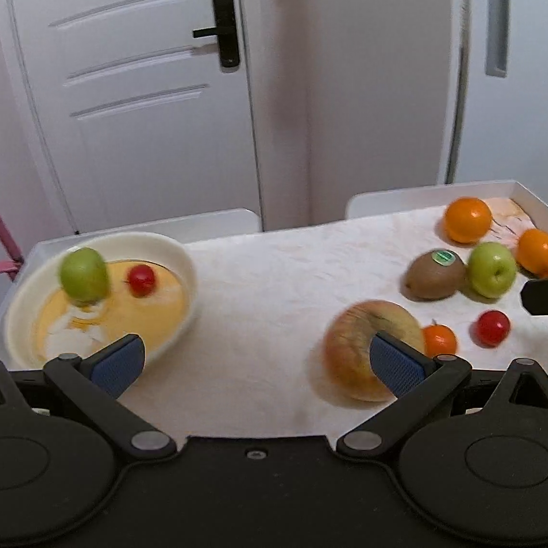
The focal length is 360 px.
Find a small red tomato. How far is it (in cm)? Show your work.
Position in the image: (141, 280)
Endpoints: (134, 265), (149, 295)
Apparent size = sqrt((149 - 134)**2 + (295 - 265)**2) = 34 px
Actual size ~ 3.4 cm
Depth = focal length * actual size / apparent size = 360 * 3.4 / 34 = 36.0 cm
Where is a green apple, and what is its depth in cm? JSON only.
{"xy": [85, 272], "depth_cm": 31.9}
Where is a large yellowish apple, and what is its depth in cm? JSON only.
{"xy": [350, 346], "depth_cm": 21.9}
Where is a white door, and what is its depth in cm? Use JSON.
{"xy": [145, 66], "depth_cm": 102.8}
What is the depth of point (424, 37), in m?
0.419
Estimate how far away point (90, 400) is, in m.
0.072
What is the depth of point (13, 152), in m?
0.990
